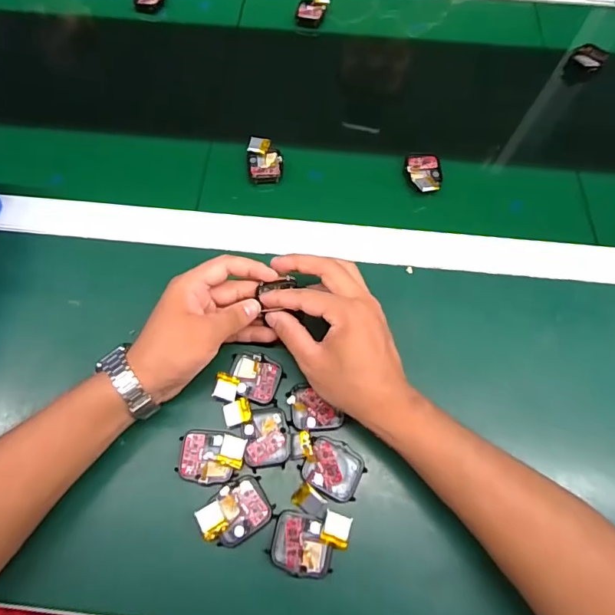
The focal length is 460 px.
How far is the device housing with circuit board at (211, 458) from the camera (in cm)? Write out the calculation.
Endpoints: (179, 458), (243, 458)
Real span ≈ 5.1 cm
Apparent span = 243 − 179 = 64 px
Depth = focal length × real span / apparent span = 460 × 5.1 / 64 = 36.7 cm
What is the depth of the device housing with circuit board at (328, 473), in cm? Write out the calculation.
Endpoints: (303, 457), (360, 480)
Real span ≈ 4.7 cm
Apparent span = √((360 − 303)² + (480 − 457)²) = 61 px
Depth = focal length × real span / apparent span = 460 × 4.7 / 61 = 35.4 cm
